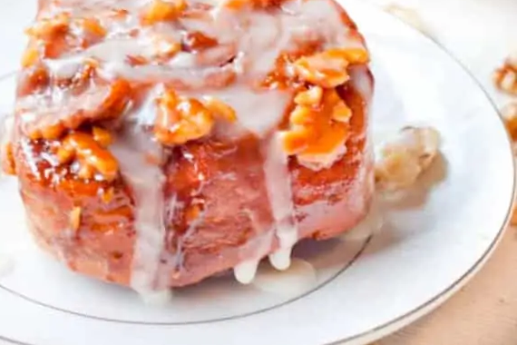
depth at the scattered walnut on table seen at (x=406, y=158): 48.6 cm
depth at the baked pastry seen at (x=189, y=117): 44.1 cm
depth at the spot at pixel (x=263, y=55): 46.3 cm
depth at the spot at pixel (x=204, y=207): 44.5 cm
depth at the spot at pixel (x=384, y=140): 49.7 cm
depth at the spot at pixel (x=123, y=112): 44.8 cm
